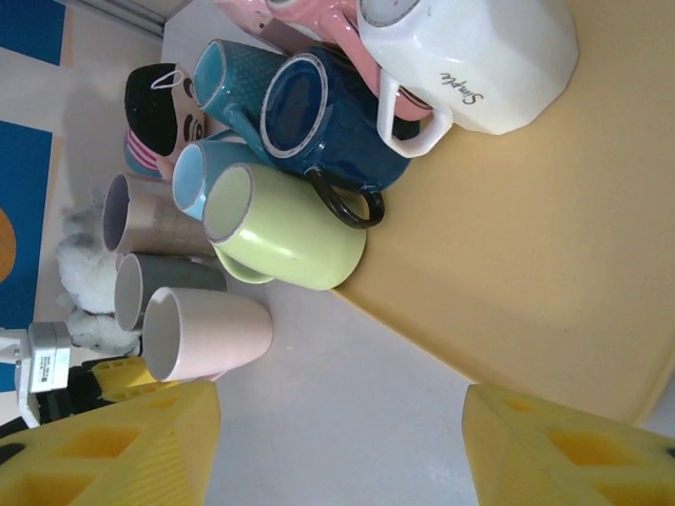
Operator: To get the white mug located at (488, 62) sliding toward the pink mug located at (329, 21), which side of it do I hit, right or left, camera view?
Robot: right
Operator: Relative to the gripper, which way, left or right in the camera view, is the green mug located at (270, 229)'s sideways misalignment?
Robot: left
Operator: If the white mug located at (488, 62) were stacked directly on top of the green mug located at (270, 229), which way would the white mug located at (488, 62) have to shift sideways in the image: right or left?
Robot: left
Operator: In a left-to-right mirrored copy of this picture, which half holds the part of the yellow tray located at (519, 258): left or right?
Robot: left
Operator: Sorting the green mug located at (270, 229) and the white mug located at (488, 62) by pixel row counted from the top, smallest first, which ends up first in the list: the white mug located at (488, 62) or the green mug located at (270, 229)?
Robot: the white mug
